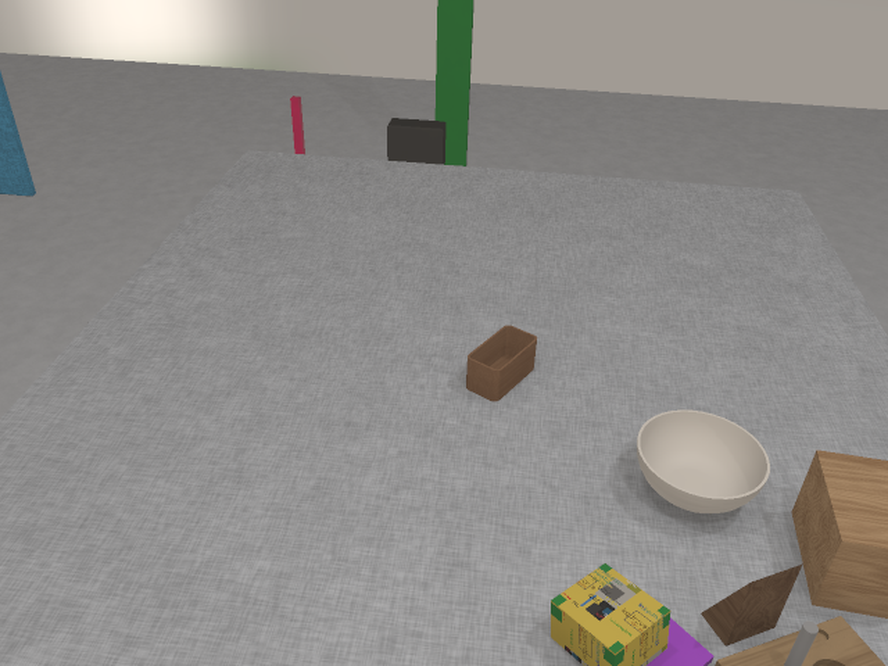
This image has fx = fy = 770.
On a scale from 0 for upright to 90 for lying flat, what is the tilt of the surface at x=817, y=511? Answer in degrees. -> 0 degrees.
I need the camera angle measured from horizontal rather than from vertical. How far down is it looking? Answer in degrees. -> 34 degrees.
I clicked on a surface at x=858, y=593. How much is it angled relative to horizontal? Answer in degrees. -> 90 degrees.
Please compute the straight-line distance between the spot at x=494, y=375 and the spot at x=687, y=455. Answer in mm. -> 252 mm.
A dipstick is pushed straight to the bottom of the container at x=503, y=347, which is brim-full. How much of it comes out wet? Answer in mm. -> 48 mm.
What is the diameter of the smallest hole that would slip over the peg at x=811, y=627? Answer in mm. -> 12 mm.
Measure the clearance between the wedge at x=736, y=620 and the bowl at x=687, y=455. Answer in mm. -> 89 mm.
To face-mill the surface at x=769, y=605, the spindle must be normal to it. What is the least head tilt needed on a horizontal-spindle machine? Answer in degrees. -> 0 degrees.
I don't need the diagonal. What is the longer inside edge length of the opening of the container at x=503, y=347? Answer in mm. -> 95 mm.
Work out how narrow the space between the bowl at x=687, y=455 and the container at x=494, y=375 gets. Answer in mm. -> 190 mm.
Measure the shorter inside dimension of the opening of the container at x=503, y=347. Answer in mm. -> 47 mm.
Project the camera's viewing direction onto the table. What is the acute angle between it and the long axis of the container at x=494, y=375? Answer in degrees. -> 36 degrees.
